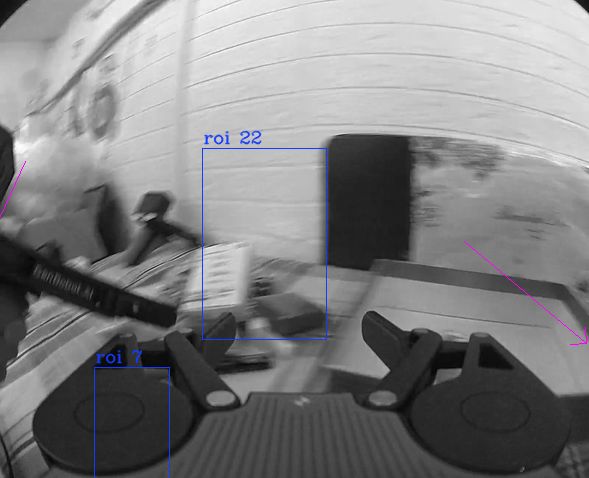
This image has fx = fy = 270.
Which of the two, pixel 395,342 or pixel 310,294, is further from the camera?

Pixel 310,294

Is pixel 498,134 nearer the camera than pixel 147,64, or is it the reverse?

Pixel 498,134

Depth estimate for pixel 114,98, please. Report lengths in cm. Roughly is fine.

About 63 centimetres

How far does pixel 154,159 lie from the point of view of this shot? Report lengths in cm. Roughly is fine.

About 64 centimetres

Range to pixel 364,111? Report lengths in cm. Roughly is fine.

About 43 centimetres

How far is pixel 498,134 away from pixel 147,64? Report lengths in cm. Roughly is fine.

About 87 centimetres

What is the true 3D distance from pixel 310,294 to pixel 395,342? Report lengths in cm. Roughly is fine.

About 27 centimetres

